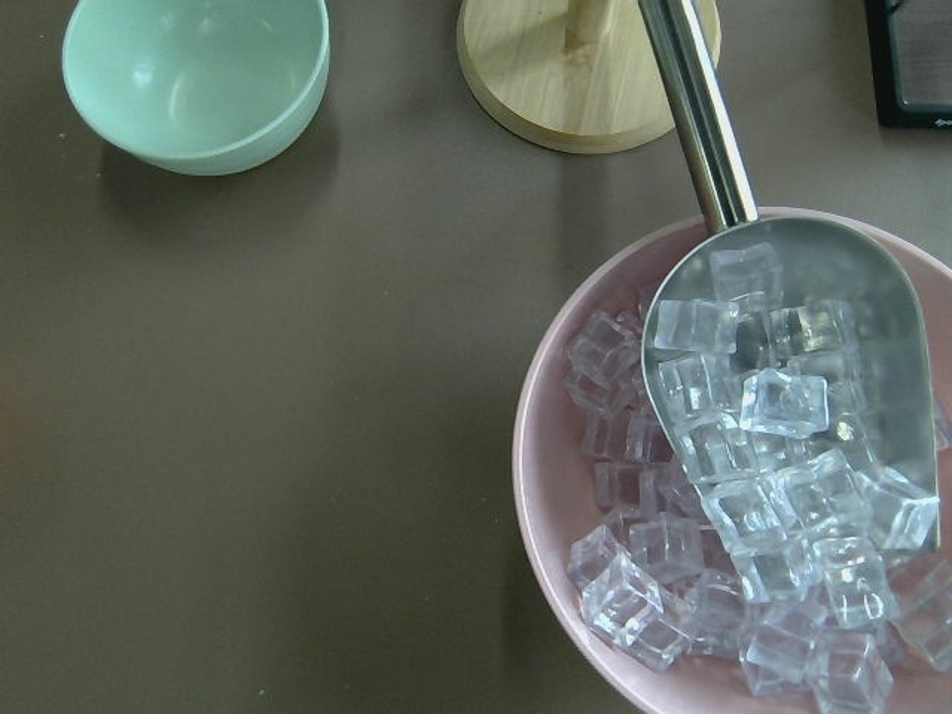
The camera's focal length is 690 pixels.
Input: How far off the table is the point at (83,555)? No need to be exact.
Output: About 0 inches.
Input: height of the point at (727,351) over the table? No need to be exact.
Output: About 3 inches.
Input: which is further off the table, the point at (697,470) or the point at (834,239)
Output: The point at (834,239).
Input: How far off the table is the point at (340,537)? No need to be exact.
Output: About 0 inches.
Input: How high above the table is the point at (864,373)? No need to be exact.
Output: About 3 inches.
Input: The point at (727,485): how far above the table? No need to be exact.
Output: About 3 inches.
